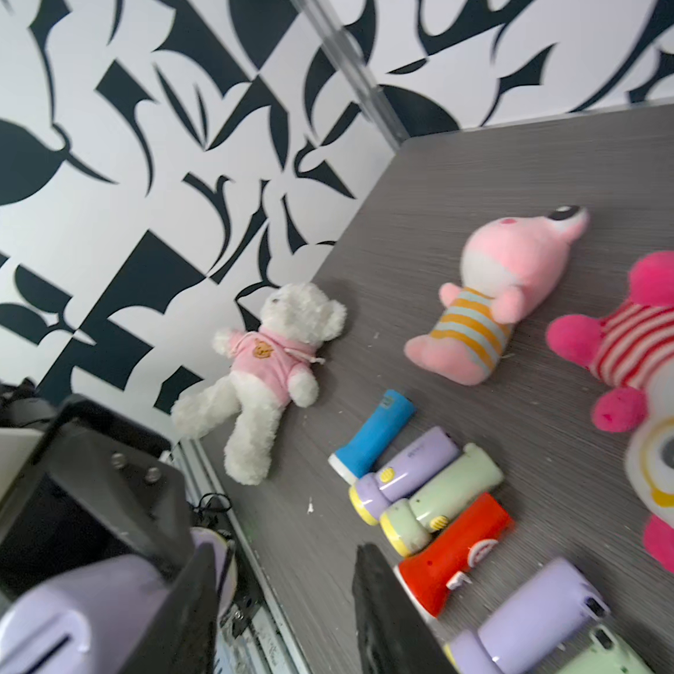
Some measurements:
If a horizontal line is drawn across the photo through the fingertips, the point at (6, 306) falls above it.
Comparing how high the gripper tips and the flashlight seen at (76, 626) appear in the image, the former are higher.
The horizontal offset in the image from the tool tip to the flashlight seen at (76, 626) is 5.9 centimeters left.
